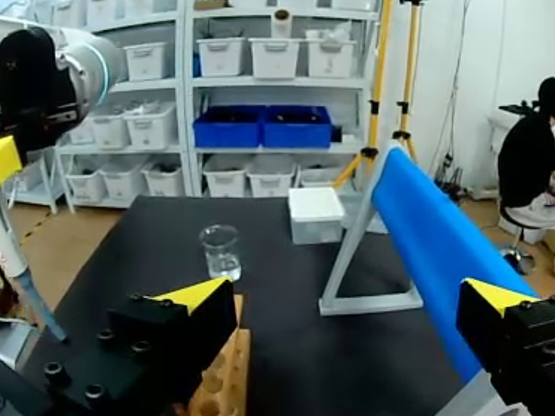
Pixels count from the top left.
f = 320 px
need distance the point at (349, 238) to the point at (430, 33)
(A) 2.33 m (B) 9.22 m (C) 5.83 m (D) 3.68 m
(A) 2.33 m

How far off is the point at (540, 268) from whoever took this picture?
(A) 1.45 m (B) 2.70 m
(A) 1.45 m

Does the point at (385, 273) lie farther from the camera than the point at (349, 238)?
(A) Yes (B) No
(A) Yes

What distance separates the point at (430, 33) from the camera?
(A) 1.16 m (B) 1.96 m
(B) 1.96 m

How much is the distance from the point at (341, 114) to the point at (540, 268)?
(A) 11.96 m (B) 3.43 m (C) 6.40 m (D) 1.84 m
(D) 1.84 m

